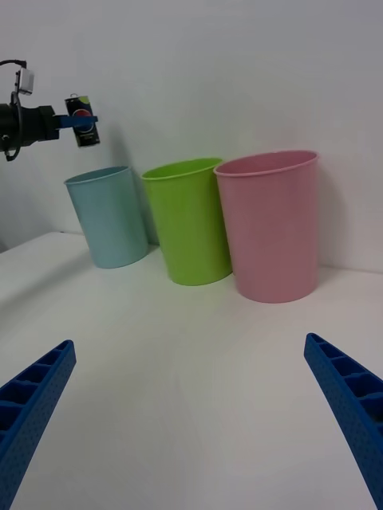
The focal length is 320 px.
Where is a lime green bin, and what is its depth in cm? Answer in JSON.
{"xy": [187, 211], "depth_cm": 51.8}
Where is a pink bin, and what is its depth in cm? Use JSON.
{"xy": [270, 213], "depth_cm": 42.3}
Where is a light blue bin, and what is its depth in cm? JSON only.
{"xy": [108, 209], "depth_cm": 66.7}
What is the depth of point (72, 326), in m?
0.546
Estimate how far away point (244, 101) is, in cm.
51.8
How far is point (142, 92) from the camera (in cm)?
63.4
